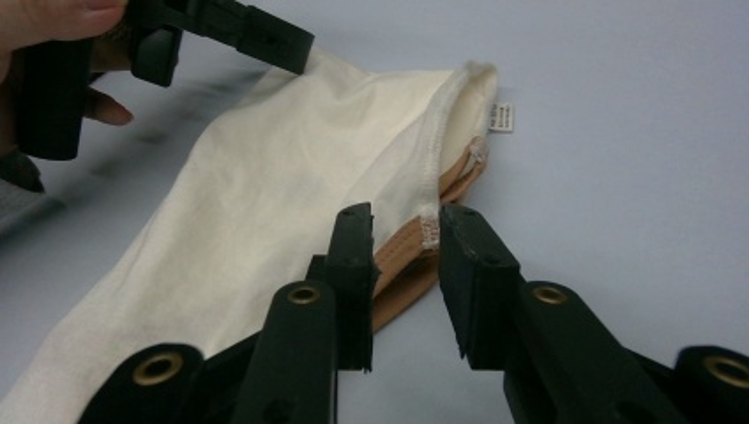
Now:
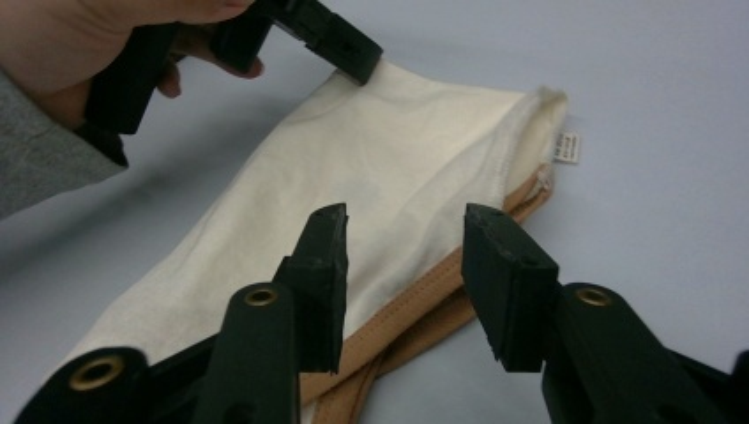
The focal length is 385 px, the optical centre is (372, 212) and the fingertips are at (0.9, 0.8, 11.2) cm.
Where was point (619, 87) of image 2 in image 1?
[547, 54]
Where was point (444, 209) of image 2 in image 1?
[383, 192]
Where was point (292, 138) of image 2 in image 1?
[228, 137]
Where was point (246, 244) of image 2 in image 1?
[190, 252]
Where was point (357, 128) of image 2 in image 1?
[296, 121]
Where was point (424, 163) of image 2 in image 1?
[366, 150]
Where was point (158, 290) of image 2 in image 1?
[100, 311]
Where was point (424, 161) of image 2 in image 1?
[366, 148]
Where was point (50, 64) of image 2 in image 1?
out of view
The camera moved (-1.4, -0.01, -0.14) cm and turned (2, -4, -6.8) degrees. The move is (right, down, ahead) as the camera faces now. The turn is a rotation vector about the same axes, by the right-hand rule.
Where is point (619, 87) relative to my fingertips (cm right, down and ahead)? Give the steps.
Match in image 1: (547, 54)
Lens distortion: small
Corrected for the turn = (547, 54) rotated by (-2, 4, 6.8) degrees = (595, 88)
Disparity in x = 595 - 619 = -24 px
Pixels from centre = 595 - 372 = 223 px
Depth = (focal length · move right - pixels from centre · move ahead) / disparity = (385 · (-1.4) - 223 · (-0.14)) / (-24) = (-539 - (-31.22)) / (-24) = -507.78 / (-24) = 21.2 cm
Right of the camera ≈ 13.7 cm
Down from the camera ≈ -7.0 cm
From the fingertips = (right, down, depth) - fingertips = (13.7, -7.0, 21.2) - (0.9, 0.8, 11.2) = (12.8, -7.8, 10.0) cm
Between the fingers? no
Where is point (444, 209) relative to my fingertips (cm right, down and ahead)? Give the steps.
Match in image 1: (383, 192)
Lens distortion: small
Corrected for the turn = (383, 192) rotated by (-2, 4, 6.8) degrees = (411, 208)
Disparity in x = 411 - 444 = -33 px
Pixels from centre = 411 - 372 = 39 px
Depth = (focal length · move right - pixels from centre · move ahead) / disparity = (385 · (-1.4) - 39 · (-0.14)) / (-33) = (-539 - (-5.46)) / (-33) = -533.54 / (-33) = 16.2 cm
Right of the camera = (x - centre x) · depth / focal length = (444 - 372) · 16.2 / 385 = 3.0 cm
Down from the camera = (y - centre y) · depth / focal length = (209 - 212) · 16.2 / 385 = -0.1 cm
From the fingertips = (right, down, depth) - fingertips = (3.0, -0.1, 16.2) - (0.9, 0.8, 11.2) = (2.1, -0.9, 5.0) cm
Between the fingers? no
